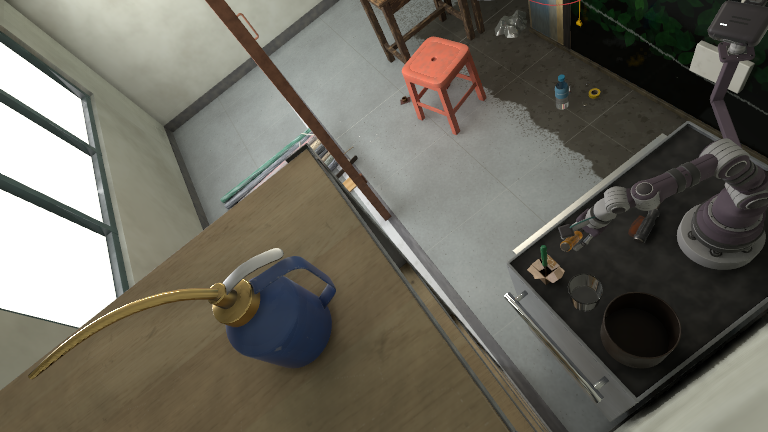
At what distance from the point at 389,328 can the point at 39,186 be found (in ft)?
7.479

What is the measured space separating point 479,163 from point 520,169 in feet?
0.817

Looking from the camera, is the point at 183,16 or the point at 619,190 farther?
the point at 183,16

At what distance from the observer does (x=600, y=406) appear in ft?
5.258

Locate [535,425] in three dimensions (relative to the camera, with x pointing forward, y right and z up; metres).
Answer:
(1.056, 0.378, -0.522)

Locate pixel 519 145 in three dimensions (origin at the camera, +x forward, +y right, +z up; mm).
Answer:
(2545, 814, 423)

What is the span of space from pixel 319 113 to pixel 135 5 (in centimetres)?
158.2

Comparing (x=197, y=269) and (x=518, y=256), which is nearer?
(x=197, y=269)

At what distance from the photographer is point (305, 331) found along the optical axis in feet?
1.274

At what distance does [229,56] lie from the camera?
3803 millimetres

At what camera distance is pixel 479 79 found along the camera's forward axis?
265.5 centimetres

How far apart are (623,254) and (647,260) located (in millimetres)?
57

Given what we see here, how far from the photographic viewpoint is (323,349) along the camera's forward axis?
1.383 feet

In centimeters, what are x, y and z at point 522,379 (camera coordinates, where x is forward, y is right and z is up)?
(196.6, 64.3, -75.9)

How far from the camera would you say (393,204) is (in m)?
2.687

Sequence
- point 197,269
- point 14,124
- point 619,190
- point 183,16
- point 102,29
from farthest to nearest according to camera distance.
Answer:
1. point 183,16
2. point 102,29
3. point 14,124
4. point 619,190
5. point 197,269

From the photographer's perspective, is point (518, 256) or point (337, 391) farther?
point (518, 256)

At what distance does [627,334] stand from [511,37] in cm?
246.7

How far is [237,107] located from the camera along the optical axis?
3790 millimetres

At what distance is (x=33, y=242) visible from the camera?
1.727m

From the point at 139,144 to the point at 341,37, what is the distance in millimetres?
1855

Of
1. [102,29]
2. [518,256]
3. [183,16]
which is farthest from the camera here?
[183,16]

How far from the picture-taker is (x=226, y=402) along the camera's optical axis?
0.439m
